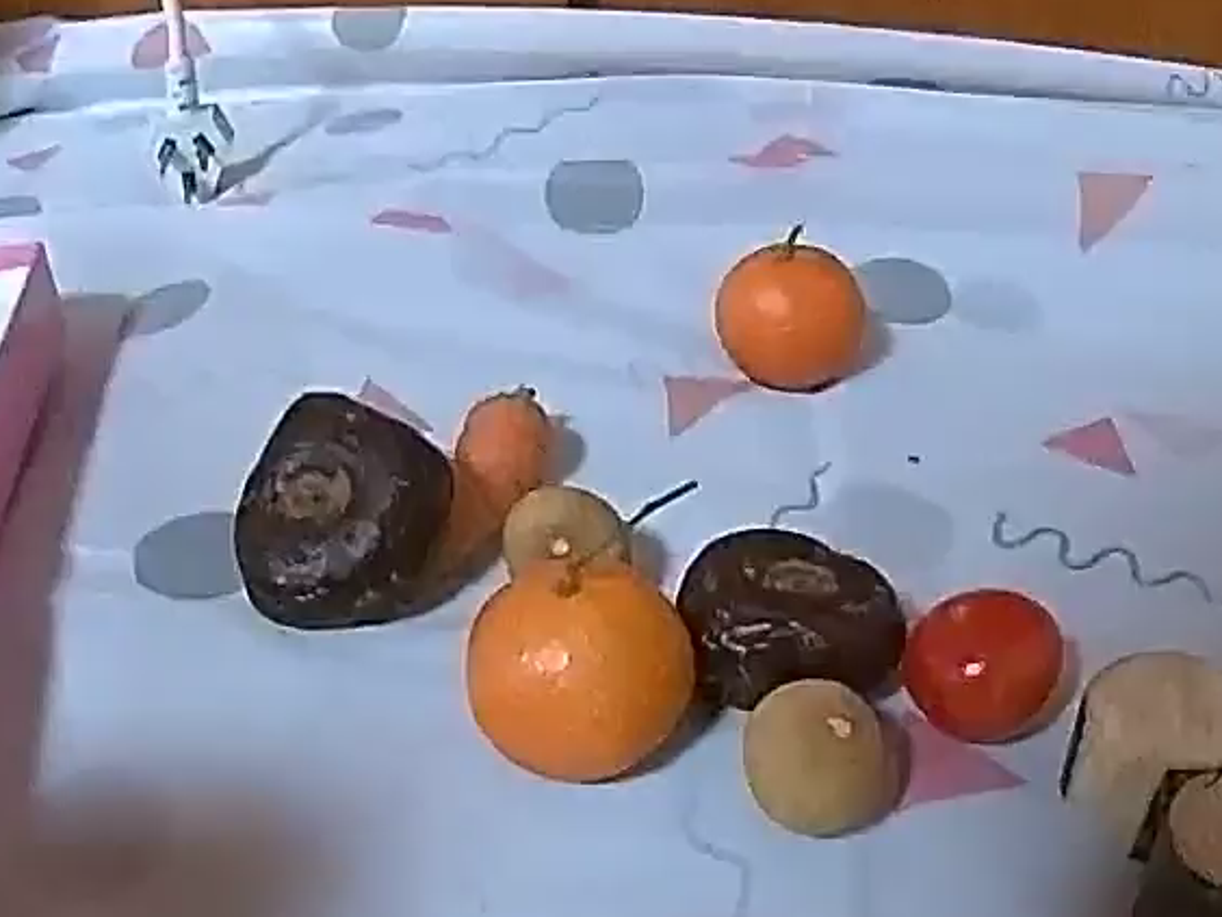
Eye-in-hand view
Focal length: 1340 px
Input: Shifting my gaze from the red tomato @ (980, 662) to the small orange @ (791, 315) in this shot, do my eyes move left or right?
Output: left
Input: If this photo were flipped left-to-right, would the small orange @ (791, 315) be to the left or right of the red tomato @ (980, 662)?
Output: right
